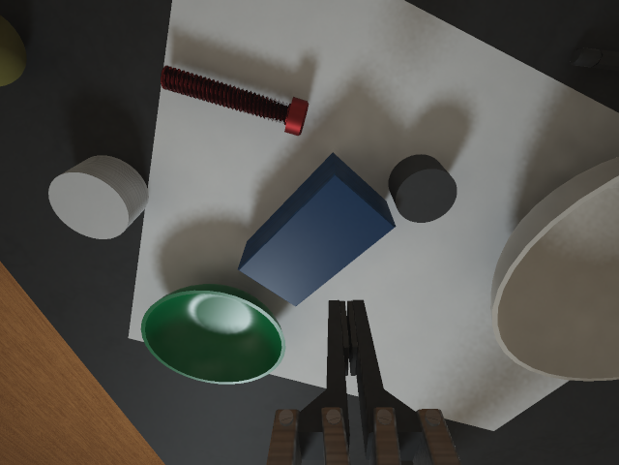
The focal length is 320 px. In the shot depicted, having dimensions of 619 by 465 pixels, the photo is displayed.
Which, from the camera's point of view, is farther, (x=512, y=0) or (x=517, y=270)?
(x=517, y=270)

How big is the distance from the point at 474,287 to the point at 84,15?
29.6 cm

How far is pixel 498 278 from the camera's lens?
0.178m

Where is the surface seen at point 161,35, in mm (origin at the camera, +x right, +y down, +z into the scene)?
(-75, -100, 161)

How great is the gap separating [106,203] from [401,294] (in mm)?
214

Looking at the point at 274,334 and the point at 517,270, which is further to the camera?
the point at 274,334

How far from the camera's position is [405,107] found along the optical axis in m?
0.177

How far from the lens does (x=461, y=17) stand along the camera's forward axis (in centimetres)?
15.4

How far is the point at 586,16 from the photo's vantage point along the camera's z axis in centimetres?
15.3

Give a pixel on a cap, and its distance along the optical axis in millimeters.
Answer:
[422,188], 178 millimeters

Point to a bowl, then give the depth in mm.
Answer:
(214, 334), 280 mm

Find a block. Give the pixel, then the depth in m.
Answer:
(316,232), 0.185 m

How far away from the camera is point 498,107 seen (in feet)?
0.577

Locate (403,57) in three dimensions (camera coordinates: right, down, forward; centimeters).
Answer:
(4.8, -9.0, 16.4)

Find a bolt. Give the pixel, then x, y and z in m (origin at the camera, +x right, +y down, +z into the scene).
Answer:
[235, 98], at (-0.038, -0.069, 0.164)

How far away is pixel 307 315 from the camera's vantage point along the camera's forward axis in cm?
27.0

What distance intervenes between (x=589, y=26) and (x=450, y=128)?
0.074 m

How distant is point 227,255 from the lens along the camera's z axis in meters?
0.237

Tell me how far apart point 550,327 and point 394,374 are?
5.55 inches

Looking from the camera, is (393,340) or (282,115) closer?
(282,115)

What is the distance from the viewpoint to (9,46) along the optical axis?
0.147m
